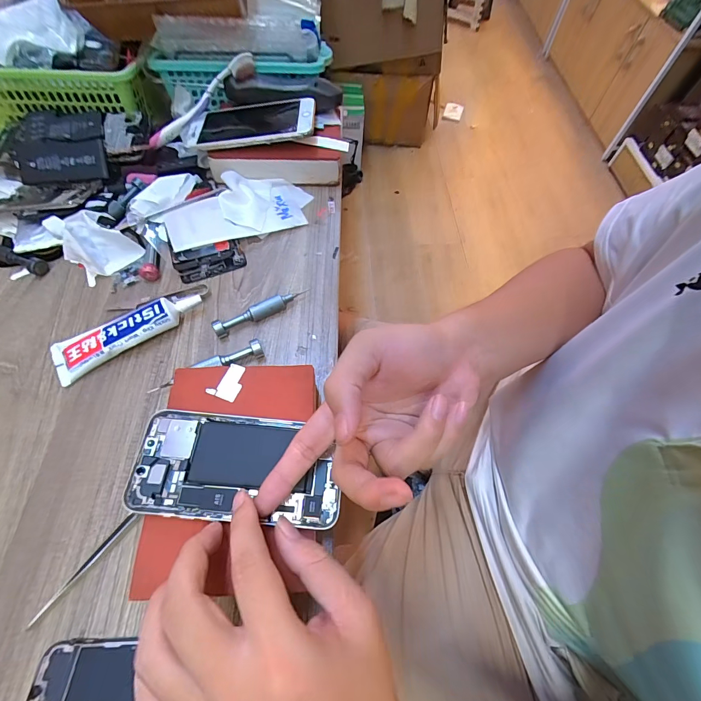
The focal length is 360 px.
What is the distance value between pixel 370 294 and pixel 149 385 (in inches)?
40.12

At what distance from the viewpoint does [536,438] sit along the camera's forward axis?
0.334 meters

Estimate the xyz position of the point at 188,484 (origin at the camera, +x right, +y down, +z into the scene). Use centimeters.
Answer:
(-11.3, 9.3, 24.9)

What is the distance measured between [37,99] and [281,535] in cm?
59.6

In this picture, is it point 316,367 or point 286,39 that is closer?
point 316,367

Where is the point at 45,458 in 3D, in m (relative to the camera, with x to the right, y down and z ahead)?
(-0.254, 0.090, 0.297)

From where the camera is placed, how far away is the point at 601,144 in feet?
5.506

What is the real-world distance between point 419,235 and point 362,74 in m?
0.682

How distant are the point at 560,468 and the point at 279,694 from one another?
10.61 inches

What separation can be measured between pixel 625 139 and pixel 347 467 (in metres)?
1.993

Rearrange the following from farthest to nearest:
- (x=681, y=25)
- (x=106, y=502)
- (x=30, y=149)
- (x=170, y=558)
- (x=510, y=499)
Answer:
(x=681, y=25)
(x=30, y=149)
(x=510, y=499)
(x=106, y=502)
(x=170, y=558)

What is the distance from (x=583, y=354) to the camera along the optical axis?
0.968ft

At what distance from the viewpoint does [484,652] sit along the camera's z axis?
35.7cm

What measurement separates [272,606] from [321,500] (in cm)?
7.7

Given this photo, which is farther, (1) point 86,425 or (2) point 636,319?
(1) point 86,425

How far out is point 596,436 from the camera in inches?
11.15

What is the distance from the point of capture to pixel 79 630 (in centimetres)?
24.4

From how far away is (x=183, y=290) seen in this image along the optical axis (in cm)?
37.4

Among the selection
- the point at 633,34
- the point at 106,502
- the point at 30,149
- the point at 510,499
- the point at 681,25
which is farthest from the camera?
the point at 633,34

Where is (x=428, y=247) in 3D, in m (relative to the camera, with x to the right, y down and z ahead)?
(0.311, -0.409, 1.426)

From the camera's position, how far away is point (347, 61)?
133.2cm

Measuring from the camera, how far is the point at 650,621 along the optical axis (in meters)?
0.227

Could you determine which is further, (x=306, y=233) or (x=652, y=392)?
(x=306, y=233)
